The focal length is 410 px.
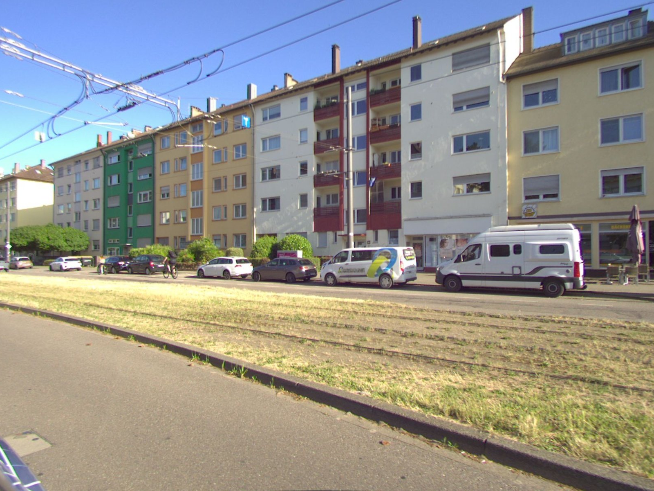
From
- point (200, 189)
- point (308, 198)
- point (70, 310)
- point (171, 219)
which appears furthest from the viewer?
point (171, 219)

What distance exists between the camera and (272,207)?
3725cm

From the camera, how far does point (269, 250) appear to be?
109 feet

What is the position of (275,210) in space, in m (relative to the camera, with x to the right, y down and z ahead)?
(-4.71, -3.09, 36.91)

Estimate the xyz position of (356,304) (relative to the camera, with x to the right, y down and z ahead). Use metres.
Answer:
(0.69, 1.36, 9.66)

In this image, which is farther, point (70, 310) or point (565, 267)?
point (565, 267)

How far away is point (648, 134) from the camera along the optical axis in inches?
870

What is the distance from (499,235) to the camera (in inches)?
672

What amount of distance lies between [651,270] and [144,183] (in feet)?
159

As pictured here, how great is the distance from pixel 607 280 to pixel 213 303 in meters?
18.4

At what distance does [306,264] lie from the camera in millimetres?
23694

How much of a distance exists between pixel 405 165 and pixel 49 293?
2355cm

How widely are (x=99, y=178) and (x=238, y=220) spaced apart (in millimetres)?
28540

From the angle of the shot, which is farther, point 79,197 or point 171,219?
point 79,197

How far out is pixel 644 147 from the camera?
22.2 meters

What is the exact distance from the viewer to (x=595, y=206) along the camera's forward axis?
23.4m

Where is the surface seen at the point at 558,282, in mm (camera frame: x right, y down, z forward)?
(8929, 1380, 15810)

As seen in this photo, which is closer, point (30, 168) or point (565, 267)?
point (565, 267)

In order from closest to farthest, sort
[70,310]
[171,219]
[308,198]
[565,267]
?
[70,310] → [565,267] → [308,198] → [171,219]

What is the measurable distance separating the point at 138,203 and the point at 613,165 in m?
47.8

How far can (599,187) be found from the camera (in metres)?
23.3

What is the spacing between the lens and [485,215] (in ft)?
85.9

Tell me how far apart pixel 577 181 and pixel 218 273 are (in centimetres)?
2279
